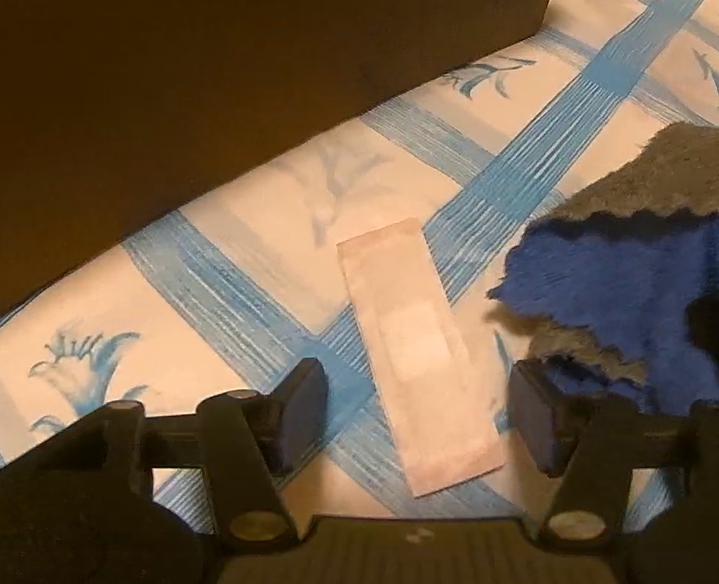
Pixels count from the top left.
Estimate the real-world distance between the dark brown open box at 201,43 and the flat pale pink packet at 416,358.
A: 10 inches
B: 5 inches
B
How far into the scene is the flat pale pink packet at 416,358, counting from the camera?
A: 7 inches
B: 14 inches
A
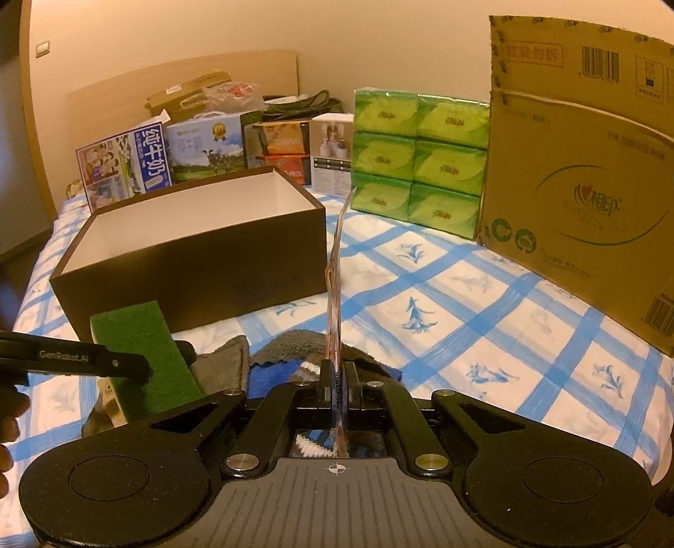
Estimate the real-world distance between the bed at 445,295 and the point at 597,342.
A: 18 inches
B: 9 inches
B
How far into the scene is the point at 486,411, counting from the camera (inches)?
3 inches
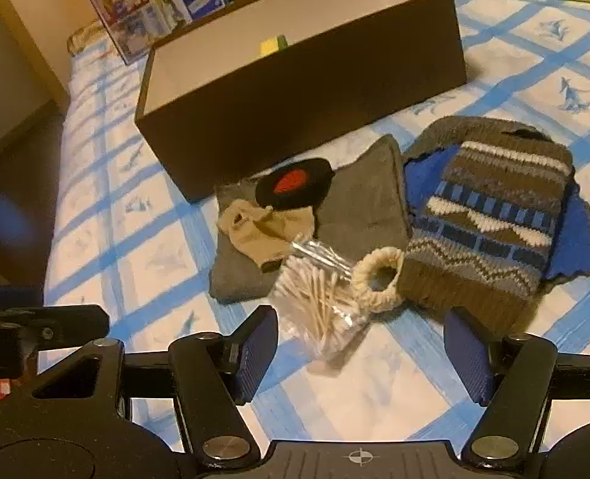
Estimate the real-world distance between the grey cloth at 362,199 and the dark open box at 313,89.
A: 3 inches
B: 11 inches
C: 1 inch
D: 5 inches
D
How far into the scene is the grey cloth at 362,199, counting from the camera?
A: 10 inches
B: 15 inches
B
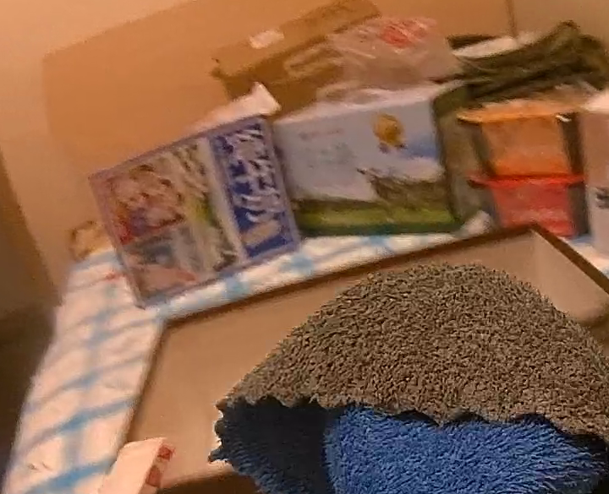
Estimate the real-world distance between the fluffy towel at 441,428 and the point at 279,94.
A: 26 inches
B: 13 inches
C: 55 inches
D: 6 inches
C
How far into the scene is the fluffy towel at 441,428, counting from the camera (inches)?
4 inches
